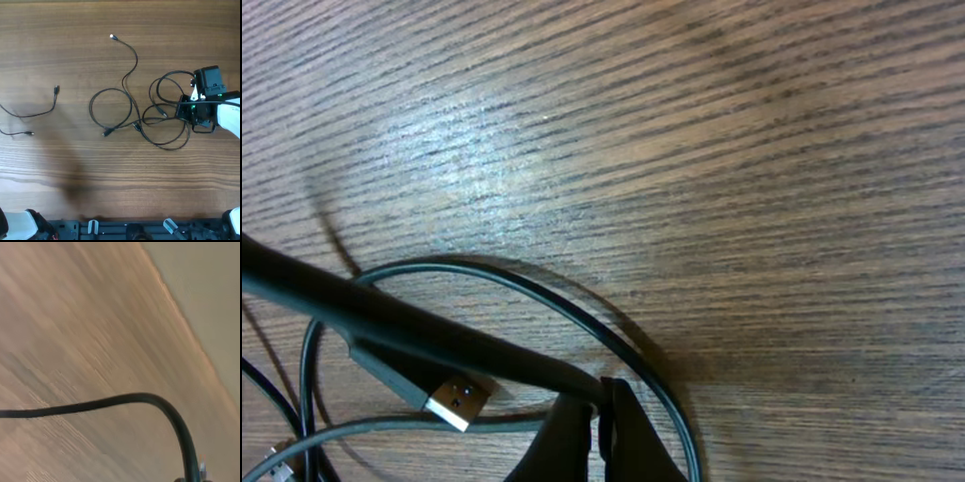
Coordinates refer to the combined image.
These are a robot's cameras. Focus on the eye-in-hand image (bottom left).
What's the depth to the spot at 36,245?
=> 40.2 cm
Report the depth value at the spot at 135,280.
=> 48.7 cm
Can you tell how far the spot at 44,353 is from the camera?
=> 39.6 cm
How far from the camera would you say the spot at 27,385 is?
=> 38.1 cm
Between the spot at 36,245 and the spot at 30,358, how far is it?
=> 12.2 cm
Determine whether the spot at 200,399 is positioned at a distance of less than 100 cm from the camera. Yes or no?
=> yes
